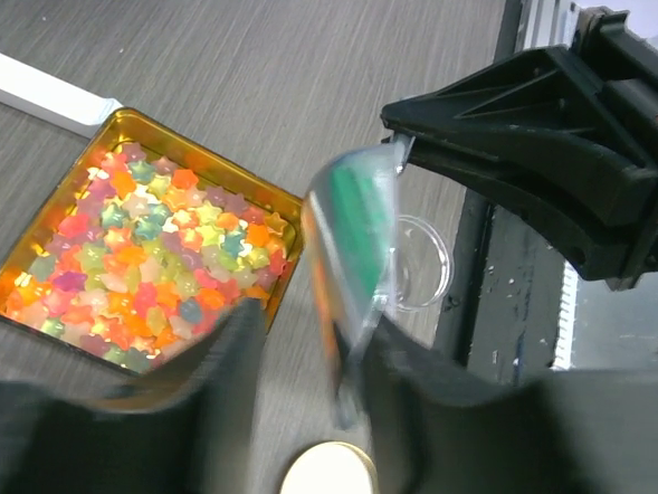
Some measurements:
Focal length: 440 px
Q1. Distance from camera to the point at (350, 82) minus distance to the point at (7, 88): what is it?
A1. 156 mm

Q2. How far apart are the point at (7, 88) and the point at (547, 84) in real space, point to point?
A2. 364 mm

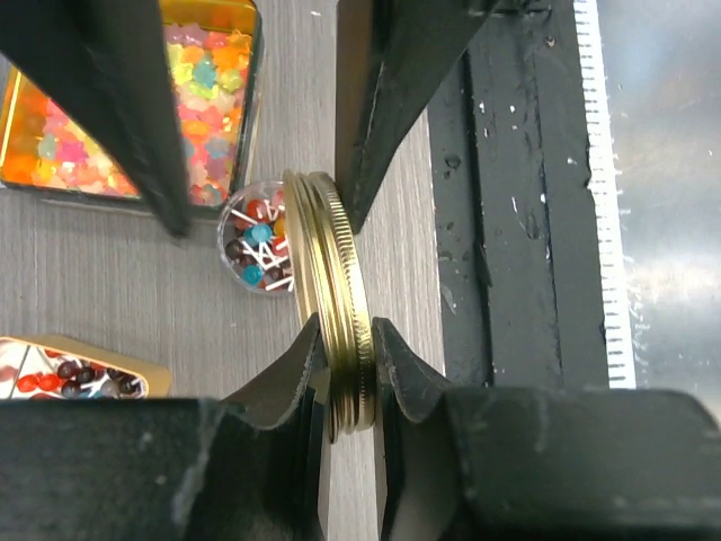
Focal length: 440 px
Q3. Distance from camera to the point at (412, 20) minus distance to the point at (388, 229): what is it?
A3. -312 mm

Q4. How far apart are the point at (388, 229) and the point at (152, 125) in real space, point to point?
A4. 297 mm

